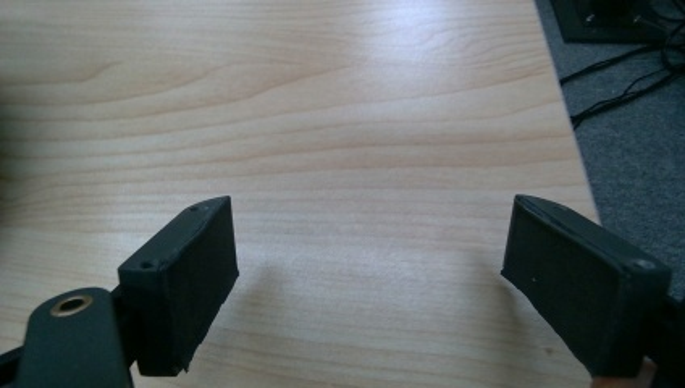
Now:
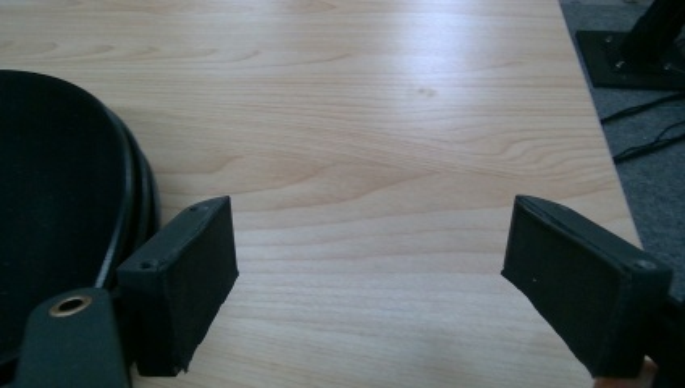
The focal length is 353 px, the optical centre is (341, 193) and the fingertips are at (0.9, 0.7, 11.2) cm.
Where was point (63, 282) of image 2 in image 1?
out of view
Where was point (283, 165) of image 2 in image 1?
[169, 69]
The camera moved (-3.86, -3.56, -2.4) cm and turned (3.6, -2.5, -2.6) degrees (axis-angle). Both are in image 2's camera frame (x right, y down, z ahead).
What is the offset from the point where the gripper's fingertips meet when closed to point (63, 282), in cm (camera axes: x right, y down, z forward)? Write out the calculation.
Same point in image 1: out of view, so can't triangulate
Depth by eye ~ 14.2 cm
Right of the camera = (x - centre x) * depth / focal length = (63 - 341) * 14.2 / 353 = -11.2 cm
Down from the camera = (y - centre y) * depth / focal length = (282 - 193) * 14.2 / 353 = 3.6 cm
Offset = (right, down, depth) - fingertips = (-11.2, 3.6, 14.2) - (0.9, 0.7, 11.2) = (-12.1, 2.9, 3.0) cm
If I closed now, would that point be between the fingertips? no
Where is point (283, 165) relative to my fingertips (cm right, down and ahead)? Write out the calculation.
Same point in image 1: (169, 69)
Lens distortion: small
Without the rotation = (169, 69) rotated by (-3.6, 2.5, 2.6) degrees = (196, 89)
Parallax in x = 196 - 283 = -87 px
Pixels from centre = 196 - 341 = -145 px
Depth = (focal length * move right - pixels from centre * move ahead) / parallax = (353 * (-3.86) - (-145) * (-2.4)) / (-87) = (-1362.58 - 348) / (-87) = -1710.58 / (-87) = 19.7 cm
Right of the camera = (x - centre x) * depth / focal length = (283 - 341) * 19.7 / 353 = -3.2 cm
Down from the camera = (y - centre y) * depth / focal length = (165 - 193) * 19.7 / 353 = -1.6 cm
Offset = (right, down, depth) - fingertips = (-3.2, -1.6, 19.7) - (0.9, 0.7, 11.2) = (-4.1, -2.3, 8.5) cm
If I closed now, would that point be between the fingertips? no
